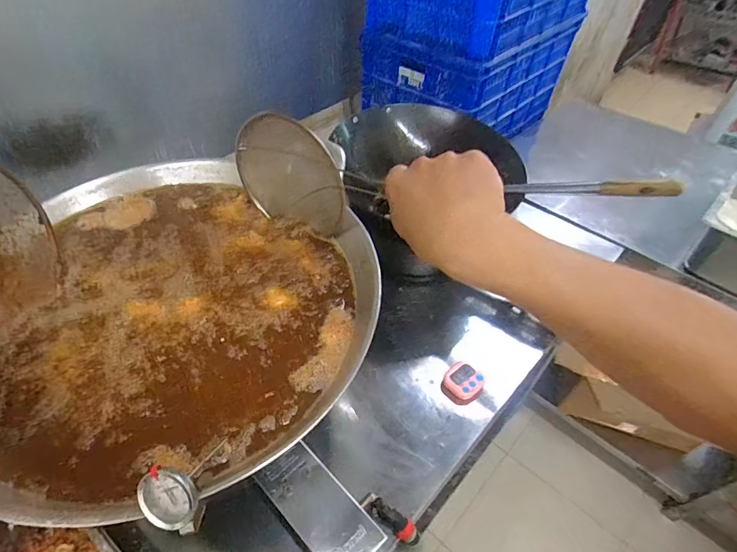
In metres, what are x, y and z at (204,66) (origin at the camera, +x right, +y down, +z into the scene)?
(-0.422, -0.532, 1.075)

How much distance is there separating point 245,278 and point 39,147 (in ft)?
2.131

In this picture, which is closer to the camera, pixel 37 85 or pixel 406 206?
pixel 406 206

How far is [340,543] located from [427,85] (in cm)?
108.4

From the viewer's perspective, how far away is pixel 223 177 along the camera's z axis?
71.9cm

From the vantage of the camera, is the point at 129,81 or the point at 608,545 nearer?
the point at 129,81

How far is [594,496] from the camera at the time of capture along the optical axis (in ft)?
5.069

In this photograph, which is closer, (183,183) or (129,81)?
(183,183)

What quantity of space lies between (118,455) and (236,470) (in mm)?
123

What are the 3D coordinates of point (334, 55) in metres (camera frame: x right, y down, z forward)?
(-0.104, -0.637, 1.260)

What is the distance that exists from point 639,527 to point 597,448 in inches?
10.69

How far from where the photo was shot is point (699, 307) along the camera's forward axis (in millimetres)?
263

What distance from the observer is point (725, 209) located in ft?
3.484

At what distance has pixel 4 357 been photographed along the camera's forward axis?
0.453 meters

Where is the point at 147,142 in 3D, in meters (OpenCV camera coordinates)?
(-0.541, -0.326, 1.009)

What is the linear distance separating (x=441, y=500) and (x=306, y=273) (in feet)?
3.828

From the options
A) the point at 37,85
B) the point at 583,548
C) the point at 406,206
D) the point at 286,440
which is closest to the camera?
the point at 406,206

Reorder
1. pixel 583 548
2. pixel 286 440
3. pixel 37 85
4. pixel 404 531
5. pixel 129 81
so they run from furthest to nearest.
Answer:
pixel 583 548
pixel 129 81
pixel 37 85
pixel 404 531
pixel 286 440

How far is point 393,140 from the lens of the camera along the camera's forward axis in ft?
2.980

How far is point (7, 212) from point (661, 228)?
3.869 ft

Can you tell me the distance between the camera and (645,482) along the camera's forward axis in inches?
59.17

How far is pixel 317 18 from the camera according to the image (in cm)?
119.9

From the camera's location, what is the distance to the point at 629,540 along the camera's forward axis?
4.774 feet
